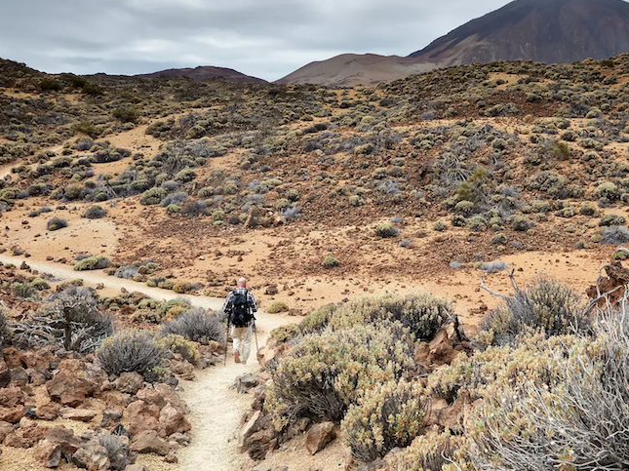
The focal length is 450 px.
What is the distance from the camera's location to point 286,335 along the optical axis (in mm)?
8314

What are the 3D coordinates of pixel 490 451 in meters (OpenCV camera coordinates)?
(0.85, 1.04, 2.20)

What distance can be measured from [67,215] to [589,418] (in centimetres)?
2481

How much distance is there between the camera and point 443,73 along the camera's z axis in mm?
40066

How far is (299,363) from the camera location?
4.44m

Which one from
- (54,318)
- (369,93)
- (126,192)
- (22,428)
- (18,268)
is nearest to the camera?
(22,428)

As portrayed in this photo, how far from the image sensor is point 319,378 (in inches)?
172

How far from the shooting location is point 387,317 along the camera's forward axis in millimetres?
6277

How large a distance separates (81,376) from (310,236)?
13027 mm

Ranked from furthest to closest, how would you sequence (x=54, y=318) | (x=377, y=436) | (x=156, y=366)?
(x=54, y=318), (x=156, y=366), (x=377, y=436)

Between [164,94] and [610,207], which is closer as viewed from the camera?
[610,207]

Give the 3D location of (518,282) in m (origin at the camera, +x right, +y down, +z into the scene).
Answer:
(5.26, 1.21, 11.79)

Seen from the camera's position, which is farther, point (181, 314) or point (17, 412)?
point (181, 314)

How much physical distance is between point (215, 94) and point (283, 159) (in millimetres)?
26382

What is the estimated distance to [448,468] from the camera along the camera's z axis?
7.82ft

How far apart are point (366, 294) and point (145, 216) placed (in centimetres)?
1400

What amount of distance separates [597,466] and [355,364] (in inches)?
97.4

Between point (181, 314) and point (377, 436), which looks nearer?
point (377, 436)

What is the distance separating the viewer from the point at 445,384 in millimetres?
3775

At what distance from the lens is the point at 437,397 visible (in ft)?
12.6

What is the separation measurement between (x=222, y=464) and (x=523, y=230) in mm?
14450

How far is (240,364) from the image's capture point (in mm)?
8347

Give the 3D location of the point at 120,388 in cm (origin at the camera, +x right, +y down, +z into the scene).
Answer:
(-238, 187, 552)
